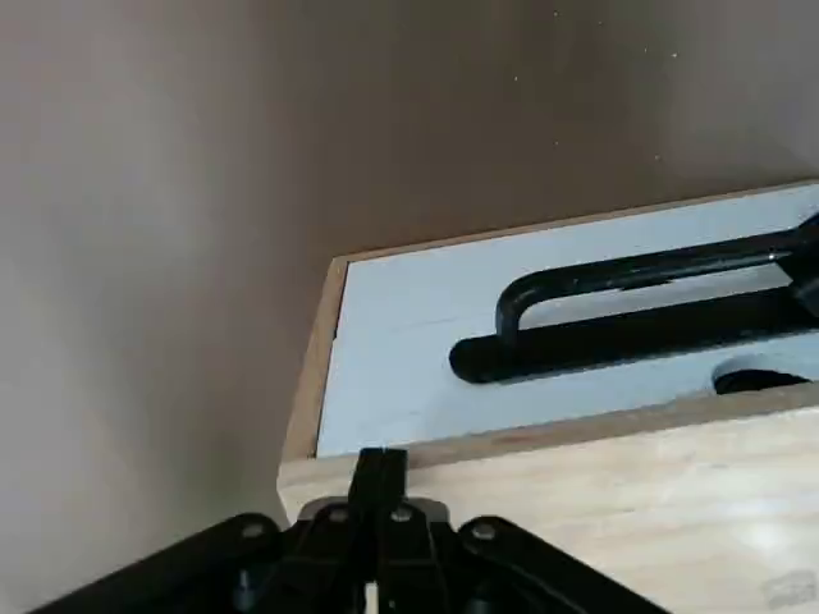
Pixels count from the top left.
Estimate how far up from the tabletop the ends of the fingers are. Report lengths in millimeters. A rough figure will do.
208

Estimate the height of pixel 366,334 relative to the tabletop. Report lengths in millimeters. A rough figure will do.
117

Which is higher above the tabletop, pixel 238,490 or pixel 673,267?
pixel 673,267

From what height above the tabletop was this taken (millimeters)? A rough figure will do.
323

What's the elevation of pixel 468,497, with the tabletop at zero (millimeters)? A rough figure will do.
208

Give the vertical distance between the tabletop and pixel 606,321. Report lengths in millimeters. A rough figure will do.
147

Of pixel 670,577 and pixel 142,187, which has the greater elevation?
pixel 670,577

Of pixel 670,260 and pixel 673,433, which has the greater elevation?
pixel 673,433

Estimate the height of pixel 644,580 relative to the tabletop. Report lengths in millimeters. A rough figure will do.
206

